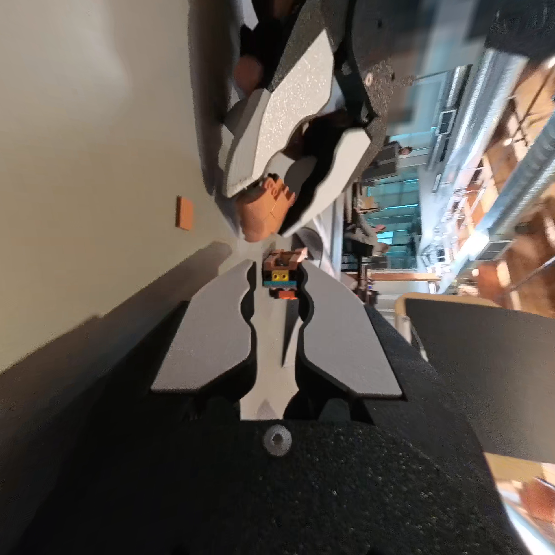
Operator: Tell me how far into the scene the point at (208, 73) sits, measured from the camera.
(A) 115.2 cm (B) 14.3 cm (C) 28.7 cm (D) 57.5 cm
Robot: (B) 14.3 cm
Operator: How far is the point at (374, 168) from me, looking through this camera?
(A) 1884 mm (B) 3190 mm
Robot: (A) 1884 mm
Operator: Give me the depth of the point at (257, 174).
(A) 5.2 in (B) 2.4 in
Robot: (A) 5.2 in
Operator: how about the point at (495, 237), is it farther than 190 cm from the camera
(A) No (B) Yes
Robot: (B) Yes
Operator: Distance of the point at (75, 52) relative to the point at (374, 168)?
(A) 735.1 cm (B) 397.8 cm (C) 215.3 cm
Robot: (C) 215.3 cm
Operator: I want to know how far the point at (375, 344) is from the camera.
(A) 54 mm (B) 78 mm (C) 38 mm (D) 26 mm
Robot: (B) 78 mm
